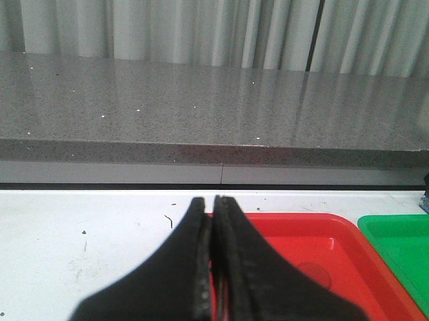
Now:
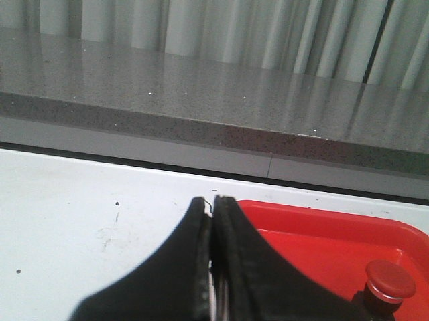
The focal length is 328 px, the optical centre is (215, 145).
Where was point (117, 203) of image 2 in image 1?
[84, 232]
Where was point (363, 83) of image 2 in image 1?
[306, 72]
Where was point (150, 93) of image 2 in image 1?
[103, 116]
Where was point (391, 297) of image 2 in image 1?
hidden
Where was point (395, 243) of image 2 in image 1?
[328, 233]
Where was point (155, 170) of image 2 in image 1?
[115, 191]
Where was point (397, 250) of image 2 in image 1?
[330, 239]
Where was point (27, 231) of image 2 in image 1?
[3, 273]
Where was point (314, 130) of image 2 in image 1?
[258, 138]
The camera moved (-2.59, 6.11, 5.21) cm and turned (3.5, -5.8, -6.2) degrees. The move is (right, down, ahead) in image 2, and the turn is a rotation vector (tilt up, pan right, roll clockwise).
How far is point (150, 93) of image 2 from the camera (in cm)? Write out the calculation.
In image 1: (103, 116)
Lens distortion: small
Corrected for the turn = (103, 116) rotated by (-3.5, 5.8, 6.2) degrees = (142, 127)
Parallax in y = 127 - 93 = 34 px
Pixels from centre = 127 - 145 = -18 px
Depth = (focal length × move down - pixels from centre × move ahead) / parallax = (328 × 6.11 - (-18) × 5.21) / 34 = (2004.08 - (-93.78)) / 34 = 2097.86 / 34 = 61.7 cm
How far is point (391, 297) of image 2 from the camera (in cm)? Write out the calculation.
In image 1: hidden, so can't triangulate
Depth by eye ≈ 25.9 cm
